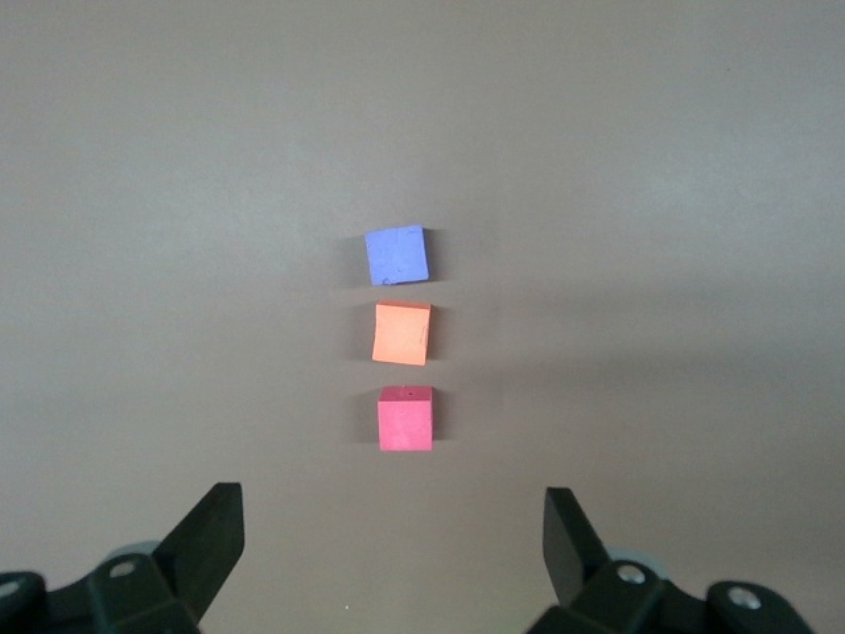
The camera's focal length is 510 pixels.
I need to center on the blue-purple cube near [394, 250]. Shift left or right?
left
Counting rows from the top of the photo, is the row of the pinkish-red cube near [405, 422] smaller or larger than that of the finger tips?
Smaller
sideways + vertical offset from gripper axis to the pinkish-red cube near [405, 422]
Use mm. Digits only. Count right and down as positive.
(-14, 87)
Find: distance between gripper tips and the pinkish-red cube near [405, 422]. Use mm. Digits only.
420
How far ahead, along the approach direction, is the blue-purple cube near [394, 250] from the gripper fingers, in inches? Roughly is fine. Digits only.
16
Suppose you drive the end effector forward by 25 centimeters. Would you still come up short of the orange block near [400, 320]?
Yes
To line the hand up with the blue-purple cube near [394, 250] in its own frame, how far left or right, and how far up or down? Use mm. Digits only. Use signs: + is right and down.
(-25, -106)
